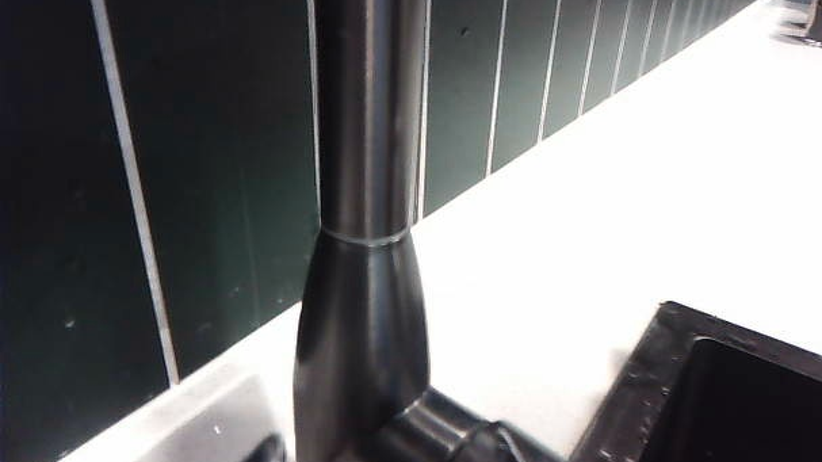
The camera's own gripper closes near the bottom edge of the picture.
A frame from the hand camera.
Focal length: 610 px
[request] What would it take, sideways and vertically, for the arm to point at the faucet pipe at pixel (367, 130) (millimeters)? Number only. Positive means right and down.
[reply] (-9, -27)
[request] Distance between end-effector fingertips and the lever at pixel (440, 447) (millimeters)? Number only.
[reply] 81
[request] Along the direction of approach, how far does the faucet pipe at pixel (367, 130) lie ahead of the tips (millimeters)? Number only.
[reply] 70
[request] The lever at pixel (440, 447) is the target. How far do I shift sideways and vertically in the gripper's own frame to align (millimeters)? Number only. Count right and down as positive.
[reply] (8, 60)
